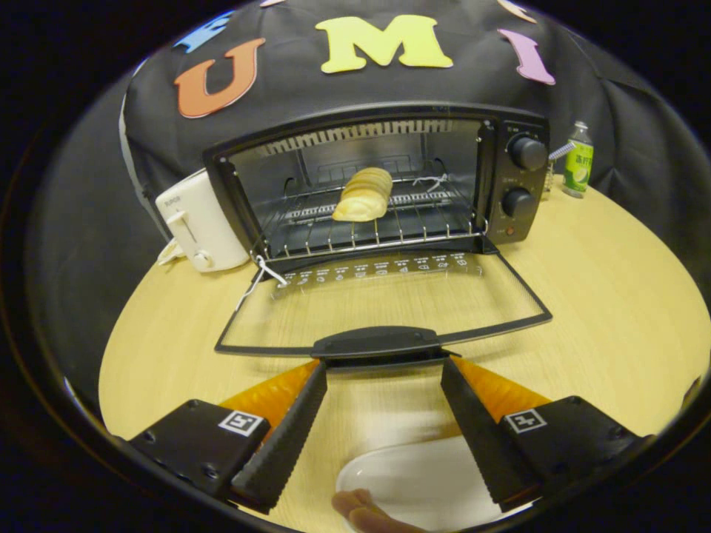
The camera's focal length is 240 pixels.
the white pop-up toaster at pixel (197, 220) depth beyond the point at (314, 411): 14.2 centimetres
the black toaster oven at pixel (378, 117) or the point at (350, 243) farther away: the point at (350, 243)
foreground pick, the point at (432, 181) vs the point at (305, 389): the point at (305, 389)
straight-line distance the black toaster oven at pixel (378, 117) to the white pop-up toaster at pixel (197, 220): 24.3 centimetres
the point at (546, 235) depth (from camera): 24.9 centimetres
